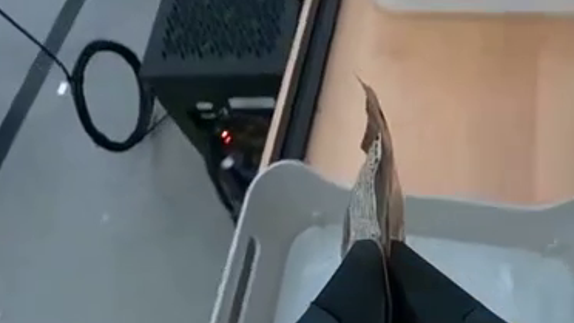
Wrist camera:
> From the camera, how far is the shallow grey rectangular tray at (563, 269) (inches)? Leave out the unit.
11.2
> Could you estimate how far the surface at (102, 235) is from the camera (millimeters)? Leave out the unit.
1336
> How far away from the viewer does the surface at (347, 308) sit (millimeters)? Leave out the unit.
72
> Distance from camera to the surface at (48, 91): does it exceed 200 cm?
no
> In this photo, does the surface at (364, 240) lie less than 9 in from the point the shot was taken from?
yes
